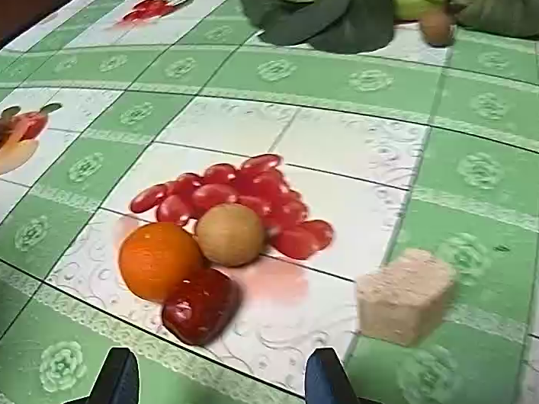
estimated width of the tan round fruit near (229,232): 0.9 in
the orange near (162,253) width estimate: 1.2 in
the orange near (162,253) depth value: 6.6 in
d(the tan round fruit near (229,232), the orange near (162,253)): 1.0 in
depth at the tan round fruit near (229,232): 6.6 in
